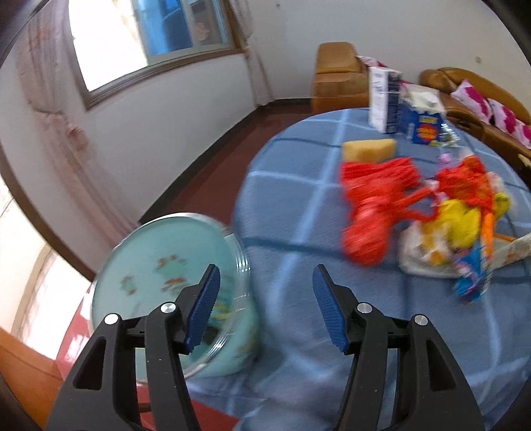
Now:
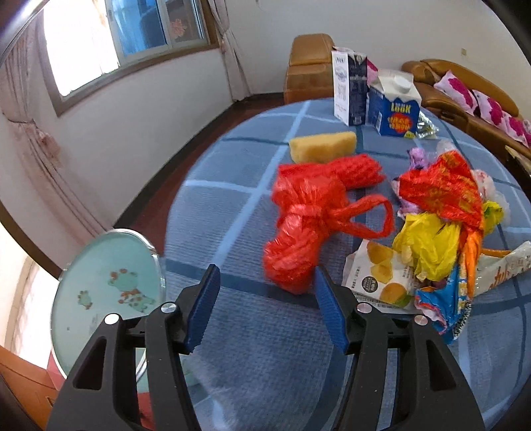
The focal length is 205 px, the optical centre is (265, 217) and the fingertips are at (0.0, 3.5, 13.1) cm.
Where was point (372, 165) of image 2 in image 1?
[413, 167]
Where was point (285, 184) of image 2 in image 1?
[356, 178]
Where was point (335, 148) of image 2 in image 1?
[381, 151]
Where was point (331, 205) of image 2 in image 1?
[394, 196]
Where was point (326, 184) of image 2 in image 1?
[391, 180]
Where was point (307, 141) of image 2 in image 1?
[359, 144]
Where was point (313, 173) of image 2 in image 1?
[376, 171]
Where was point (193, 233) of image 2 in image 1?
[272, 215]
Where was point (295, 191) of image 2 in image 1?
[367, 184]
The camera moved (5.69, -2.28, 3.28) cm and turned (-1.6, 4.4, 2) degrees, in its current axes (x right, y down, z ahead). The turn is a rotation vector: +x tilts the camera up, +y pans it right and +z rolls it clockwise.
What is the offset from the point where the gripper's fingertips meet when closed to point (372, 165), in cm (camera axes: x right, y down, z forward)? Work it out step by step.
Same point in image 1: (413, 167)
Lens distortion: too large to triangulate
Depth by eye ≈ 18.4 cm
Right of the camera ≈ 10.9 cm
Down from the camera ≈ -5.3 cm
Offset = (right, down, depth) - fingertips = (10.9, -5.3, 18.4) - (0.0, 3.5, 13.1) = (10.9, -8.8, 5.3) cm
Is that point where the fingertips would close? no
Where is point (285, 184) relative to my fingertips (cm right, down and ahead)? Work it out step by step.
Same point in image 1: (356, 178)
Lens distortion: too large to triangulate
Depth by eye ≈ 16.0 cm
Right of the camera = (x - centre x) · depth / focal length = (285 - 265) · 16.0 / 205 = 1.6 cm
Down from the camera = (y - centre y) · depth / focal length = (184 - 217) · 16.0 / 205 = -2.6 cm
Offset = (right, down, depth) - fingertips = (1.6, -2.6, 16.0) - (0.0, 3.5, 13.1) = (1.6, -6.1, 2.9) cm
Is that point where the fingertips would close? no
